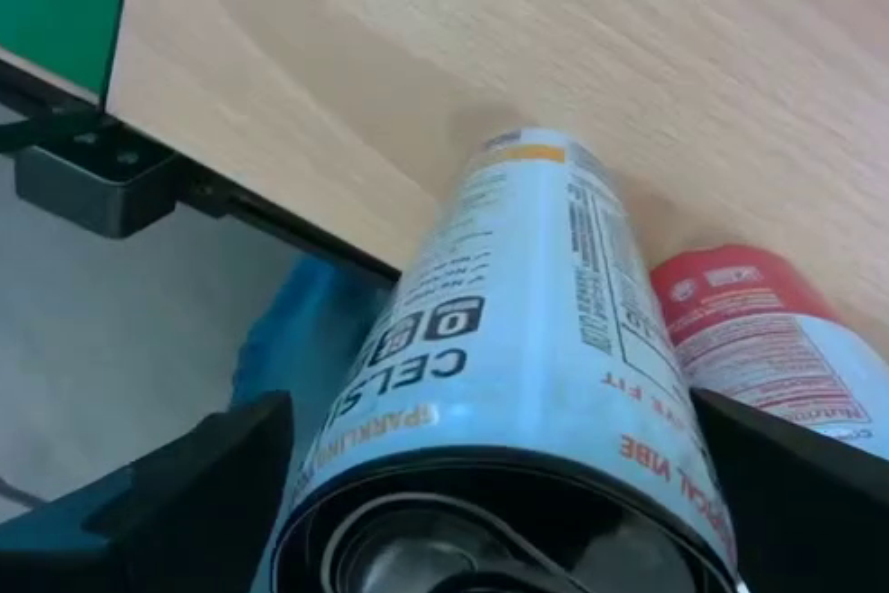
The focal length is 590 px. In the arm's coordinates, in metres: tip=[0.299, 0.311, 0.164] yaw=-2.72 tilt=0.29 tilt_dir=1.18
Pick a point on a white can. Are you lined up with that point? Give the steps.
White can: pixel (522, 381)
Spot straight below the gripper: (505, 426)
Offset right in the image ≈ 0.004 m
Offset up in the image ≈ 0.026 m
Image right, in the arm's axes = (cos(yaw), sin(yaw)) = (cos(-2.72), sin(-2.72)) = (-0.912, -0.409)
Image up, in the arm's axes = (-sin(yaw), cos(yaw)) = (0.409, -0.912)
Move = offset right · image right + offset up · image up = 0.004 · (-0.912, -0.409) + 0.026 · (0.409, -0.912) = (0.007, -0.025) m
Goal = tip + move = (0.299, 0.311) + (0.007, -0.025) = (0.306, 0.286) m
Length of the move = √(0.007² + (-0.025)²) = 0.026 m
Lined up (within 0.02 m)? 0.026 ≥ 0.02, so no
